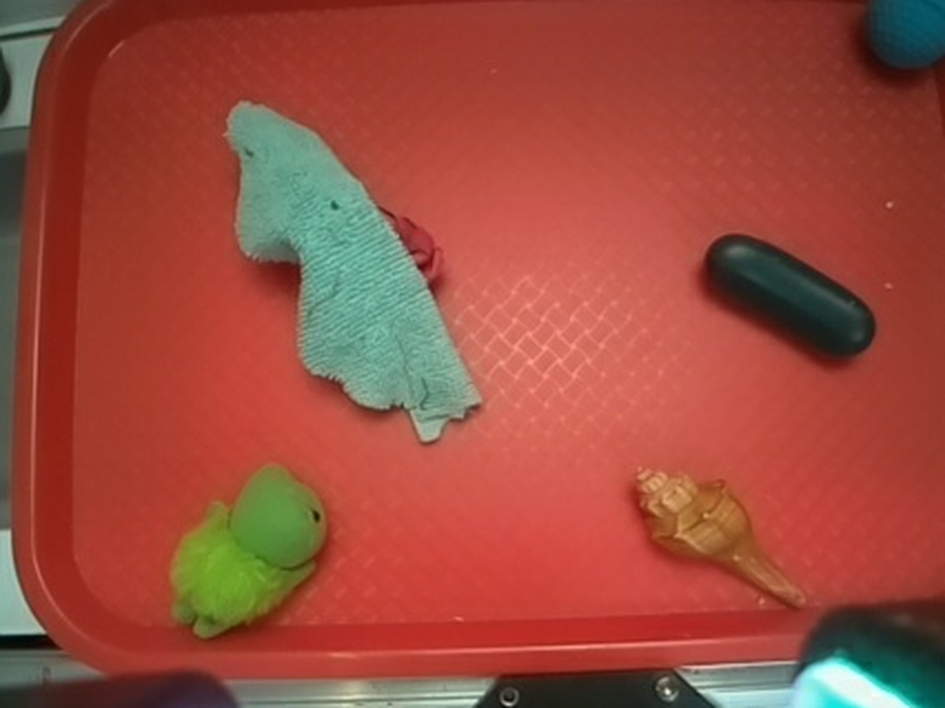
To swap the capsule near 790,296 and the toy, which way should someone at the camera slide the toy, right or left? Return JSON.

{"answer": "right"}

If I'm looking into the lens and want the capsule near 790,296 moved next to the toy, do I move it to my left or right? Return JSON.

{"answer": "right"}

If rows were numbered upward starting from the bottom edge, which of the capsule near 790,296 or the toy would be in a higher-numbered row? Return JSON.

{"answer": "the capsule"}

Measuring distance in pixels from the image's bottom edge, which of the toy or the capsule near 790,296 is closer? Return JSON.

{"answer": "the toy"}

